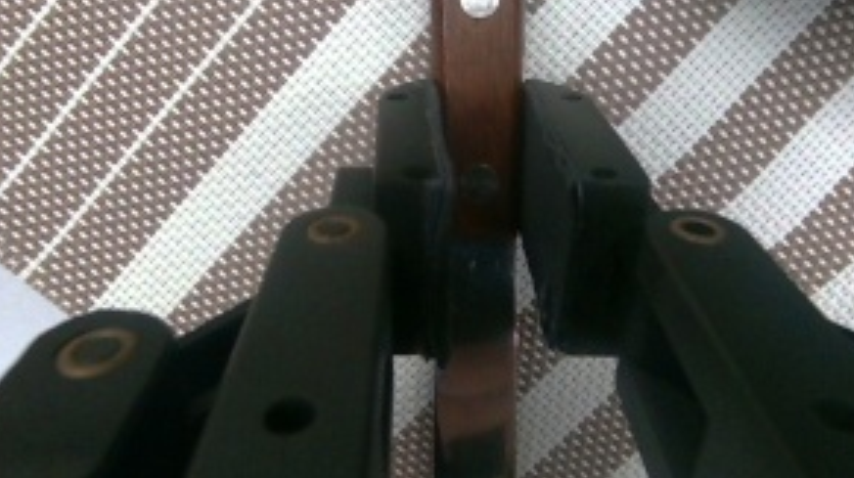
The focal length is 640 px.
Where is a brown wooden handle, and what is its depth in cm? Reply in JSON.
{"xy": [485, 60], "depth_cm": 8.9}
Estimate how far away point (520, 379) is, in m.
0.112
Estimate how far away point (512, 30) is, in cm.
8.8
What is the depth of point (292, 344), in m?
0.060
